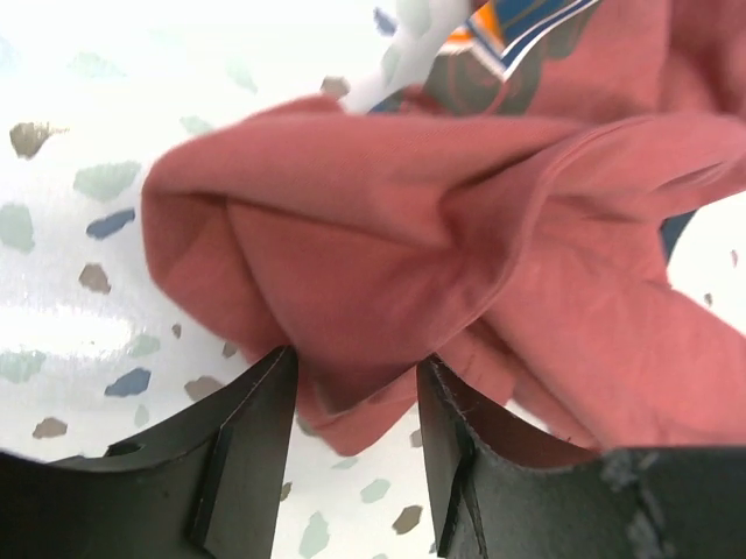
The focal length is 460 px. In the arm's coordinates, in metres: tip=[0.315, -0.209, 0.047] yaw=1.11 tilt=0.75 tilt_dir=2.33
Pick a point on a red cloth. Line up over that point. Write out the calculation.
Red cloth: pixel (377, 241)
Where the gripper would land: (355, 358)
Gap right in the picture ≈ 0.004 m
Gap up in the picture ≈ 0.039 m
Picture right, in the arm's axes = (cos(yaw), sin(yaw)) = (cos(1.11), sin(1.11)) = (0.445, 0.896)
Picture up, in the arm's axes = (-sin(yaw), cos(yaw)) = (-0.896, 0.445)
Move = gap right × picture right + gap up × picture up = 0.004 × (0.445, 0.896) + 0.039 × (-0.896, 0.445) = (-0.033, 0.021) m
New position = tip + move = (0.315, -0.209) + (-0.033, 0.021) = (0.282, -0.188) m
Distance to move = √((-0.033)² + 0.021²) = 0.039 m
Lined up to begin with (within 0.02 m)? 0.039 ≥ 0.02, so no
